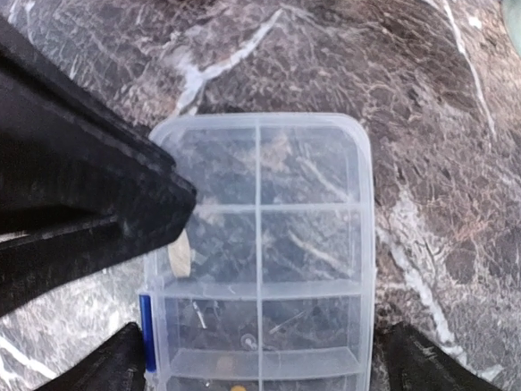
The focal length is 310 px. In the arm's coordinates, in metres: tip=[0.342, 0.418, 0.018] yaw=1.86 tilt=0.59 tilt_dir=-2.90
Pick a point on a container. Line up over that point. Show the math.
Container: pixel (269, 317)
Spot straight below the gripper: (267, 341)
Offset right in the picture ≈ 0.001 m
Offset up in the picture ≈ 0.009 m
Picture right, in the arm's axes = (cos(yaw), sin(yaw)) = (cos(1.86), sin(1.86)) = (-0.285, 0.958)
Picture up, in the arm's axes = (-sin(yaw), cos(yaw)) = (-0.958, -0.285)
Move = offset right × picture right + offset up × picture up = 0.001 × (-0.285, 0.958) + 0.009 × (-0.958, -0.285) = (-0.009, -0.002) m
New position = tip + move = (0.342, 0.418) + (-0.009, -0.002) = (0.333, 0.416) m
Length of the move = √((-0.009)² + (-0.002)²) = 0.009 m
Lined up already (within 0.02 m)? 0.009 < 0.02, so yes
